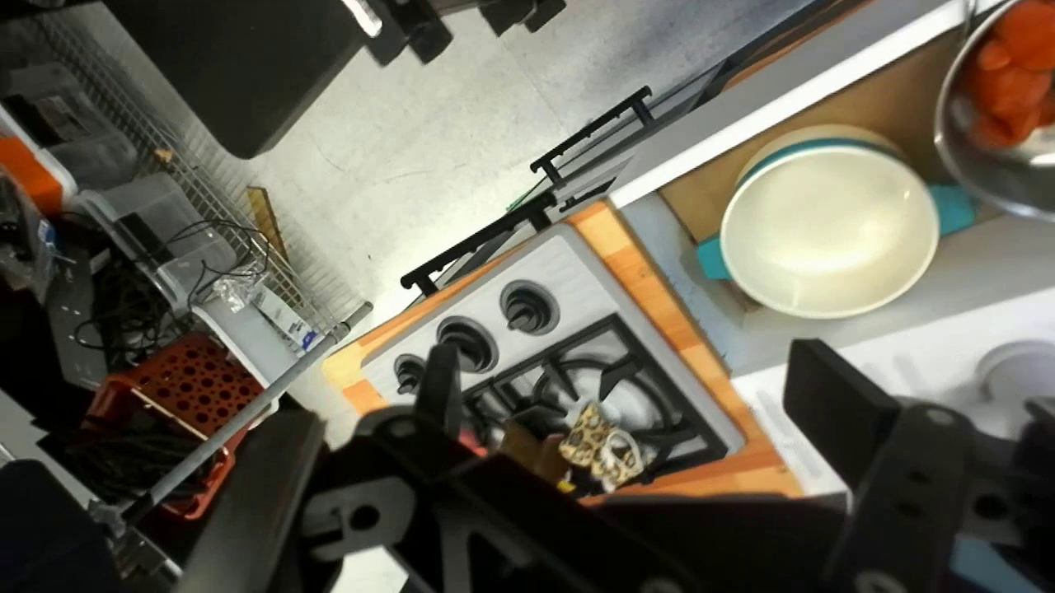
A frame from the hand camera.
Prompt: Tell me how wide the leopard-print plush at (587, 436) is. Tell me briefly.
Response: 4.2 cm, roughly.

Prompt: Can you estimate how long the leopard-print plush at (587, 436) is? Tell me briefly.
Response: Looks like 6.0 cm.

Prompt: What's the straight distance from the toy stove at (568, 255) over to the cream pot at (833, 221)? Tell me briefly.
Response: Close to 19.1 cm.

